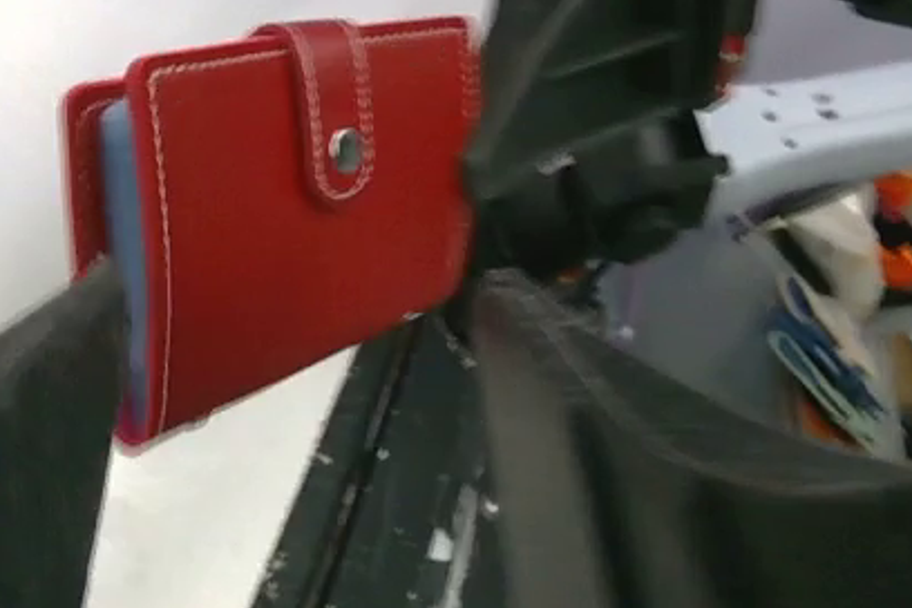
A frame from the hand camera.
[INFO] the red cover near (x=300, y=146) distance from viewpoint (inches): 7.4
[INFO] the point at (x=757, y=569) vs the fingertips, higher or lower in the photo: lower
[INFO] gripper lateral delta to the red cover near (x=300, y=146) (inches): 0.1 left
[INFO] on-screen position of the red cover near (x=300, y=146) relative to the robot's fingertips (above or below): above
